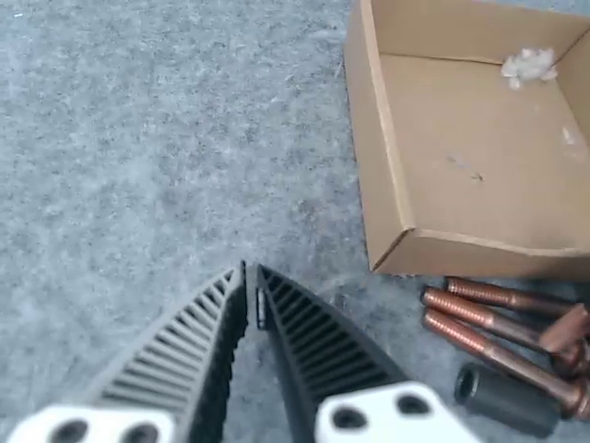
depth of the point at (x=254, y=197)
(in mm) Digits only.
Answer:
206
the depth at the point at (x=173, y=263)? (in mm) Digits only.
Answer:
185
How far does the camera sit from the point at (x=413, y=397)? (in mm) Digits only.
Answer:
74
